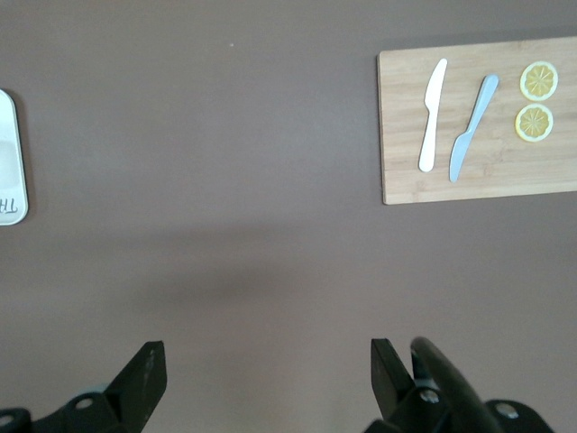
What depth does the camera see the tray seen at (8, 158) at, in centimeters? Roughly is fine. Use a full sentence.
The tray seen at (8, 158) sits 57 centimeters from the camera.
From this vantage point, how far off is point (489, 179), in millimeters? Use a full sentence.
In this image, the depth of point (489, 179) is roughly 568 millimeters.
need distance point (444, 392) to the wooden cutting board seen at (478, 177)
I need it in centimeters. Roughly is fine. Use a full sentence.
The distance separating point (444, 392) and the wooden cutting board seen at (478, 177) is roughly 55 centimeters.
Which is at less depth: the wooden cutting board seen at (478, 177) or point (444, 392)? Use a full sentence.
From the camera's viewpoint, the closer of the wooden cutting board seen at (478, 177) and point (444, 392) is point (444, 392).
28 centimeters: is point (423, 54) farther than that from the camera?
Yes.
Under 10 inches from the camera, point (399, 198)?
No.
